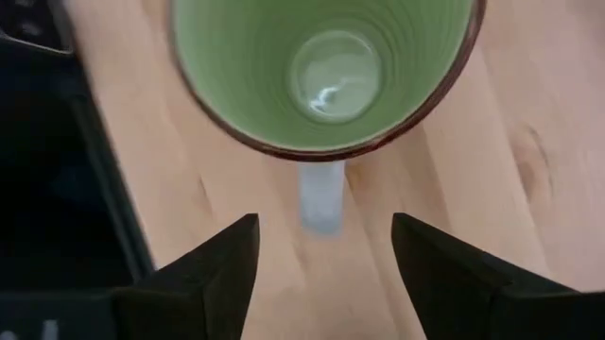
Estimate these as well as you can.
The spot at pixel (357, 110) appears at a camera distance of 17.0 centimeters.
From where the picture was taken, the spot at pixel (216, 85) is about 10.1 centimeters away.
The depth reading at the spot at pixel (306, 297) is 20.2 centimeters.
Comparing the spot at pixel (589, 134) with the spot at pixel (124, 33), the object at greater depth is the spot at pixel (124, 33).
